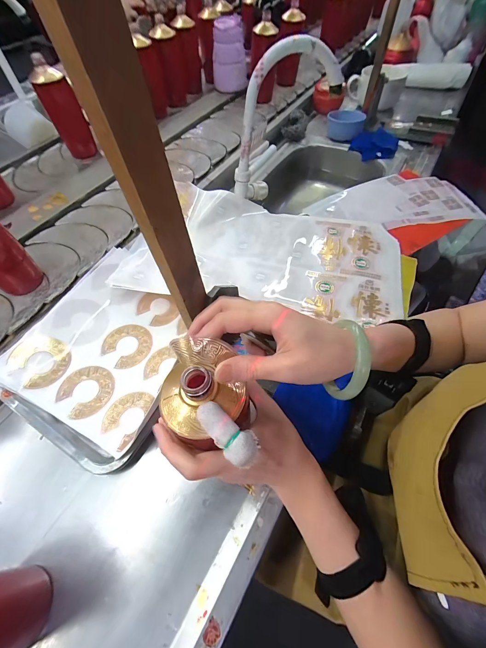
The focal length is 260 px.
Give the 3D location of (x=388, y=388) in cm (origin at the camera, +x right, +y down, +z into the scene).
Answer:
(16.3, 7.2, 29.4)

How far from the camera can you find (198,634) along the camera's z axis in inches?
10.74

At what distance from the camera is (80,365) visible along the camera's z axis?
43.8 cm

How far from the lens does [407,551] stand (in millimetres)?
210

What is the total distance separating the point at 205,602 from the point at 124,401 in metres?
0.263

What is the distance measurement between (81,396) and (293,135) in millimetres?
922

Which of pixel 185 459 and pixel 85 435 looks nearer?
pixel 185 459

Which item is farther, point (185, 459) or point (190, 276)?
point (190, 276)

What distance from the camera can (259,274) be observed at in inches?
20.81

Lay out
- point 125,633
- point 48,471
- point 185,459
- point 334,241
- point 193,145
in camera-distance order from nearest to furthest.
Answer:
point 185,459
point 125,633
point 48,471
point 334,241
point 193,145

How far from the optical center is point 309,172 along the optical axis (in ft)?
2.791

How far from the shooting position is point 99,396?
411 millimetres

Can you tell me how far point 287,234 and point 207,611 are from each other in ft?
2.020

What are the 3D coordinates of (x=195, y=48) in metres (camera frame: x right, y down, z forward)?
(-0.162, -0.945, 0.897)

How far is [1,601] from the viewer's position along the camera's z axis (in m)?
0.256

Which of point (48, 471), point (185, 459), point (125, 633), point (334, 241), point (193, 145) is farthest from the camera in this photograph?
point (193, 145)

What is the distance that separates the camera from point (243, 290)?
19.76 inches

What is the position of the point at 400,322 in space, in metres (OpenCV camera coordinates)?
(0.178, -0.001, 0.295)

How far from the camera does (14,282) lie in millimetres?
486

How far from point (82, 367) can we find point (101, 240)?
289 mm

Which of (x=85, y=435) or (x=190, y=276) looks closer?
(x=190, y=276)

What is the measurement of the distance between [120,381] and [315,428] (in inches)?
12.11

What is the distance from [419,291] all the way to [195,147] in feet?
3.248
